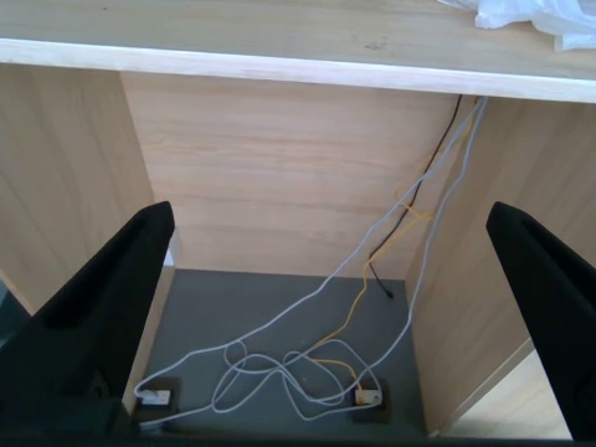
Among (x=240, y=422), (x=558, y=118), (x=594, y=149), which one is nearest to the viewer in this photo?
(x=594, y=149)

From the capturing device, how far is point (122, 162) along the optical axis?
0.940m

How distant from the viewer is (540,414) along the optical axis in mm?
865

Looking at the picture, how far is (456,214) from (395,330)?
463 millimetres

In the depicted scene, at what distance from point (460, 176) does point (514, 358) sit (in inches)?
17.24

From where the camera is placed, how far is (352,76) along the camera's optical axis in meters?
0.280

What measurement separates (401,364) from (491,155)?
0.676 m

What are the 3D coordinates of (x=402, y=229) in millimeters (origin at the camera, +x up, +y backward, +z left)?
(-18, -1210, -310)

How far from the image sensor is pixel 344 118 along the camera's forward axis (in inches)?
37.64

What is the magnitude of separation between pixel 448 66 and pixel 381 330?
109.9 cm

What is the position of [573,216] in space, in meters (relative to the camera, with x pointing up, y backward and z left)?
(0.010, -0.601, -0.404)

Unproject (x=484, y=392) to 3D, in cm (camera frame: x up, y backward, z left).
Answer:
(-34.1, -81.8, -37.6)

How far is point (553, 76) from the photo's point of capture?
0.917ft

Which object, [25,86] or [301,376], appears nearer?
[25,86]

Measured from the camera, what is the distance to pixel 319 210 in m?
1.177

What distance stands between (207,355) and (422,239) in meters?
0.722

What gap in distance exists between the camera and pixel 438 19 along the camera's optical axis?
0.360m

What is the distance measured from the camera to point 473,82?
0.920ft

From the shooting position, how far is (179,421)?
1.109 m

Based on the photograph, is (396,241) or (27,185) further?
(396,241)

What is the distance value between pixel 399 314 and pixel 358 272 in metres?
0.187

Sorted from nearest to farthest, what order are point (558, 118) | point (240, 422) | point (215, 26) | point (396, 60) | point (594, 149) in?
point (396, 60), point (215, 26), point (594, 149), point (558, 118), point (240, 422)
